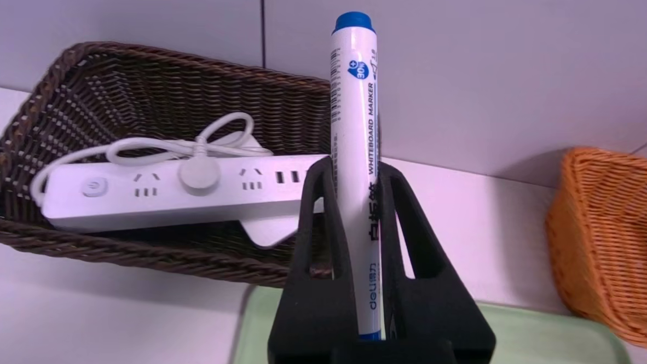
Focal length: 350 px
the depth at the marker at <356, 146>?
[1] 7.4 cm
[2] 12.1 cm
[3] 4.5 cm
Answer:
[2]
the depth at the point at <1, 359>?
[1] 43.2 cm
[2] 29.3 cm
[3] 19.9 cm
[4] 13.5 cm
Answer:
[2]
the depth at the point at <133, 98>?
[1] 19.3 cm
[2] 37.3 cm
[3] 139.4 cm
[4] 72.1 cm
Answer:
[2]
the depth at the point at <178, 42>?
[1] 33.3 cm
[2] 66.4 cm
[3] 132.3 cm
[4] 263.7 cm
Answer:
[1]
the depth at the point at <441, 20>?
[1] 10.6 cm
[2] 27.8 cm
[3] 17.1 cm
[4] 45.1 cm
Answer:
[2]
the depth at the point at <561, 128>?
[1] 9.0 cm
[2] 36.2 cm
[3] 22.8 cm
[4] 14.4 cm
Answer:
[2]
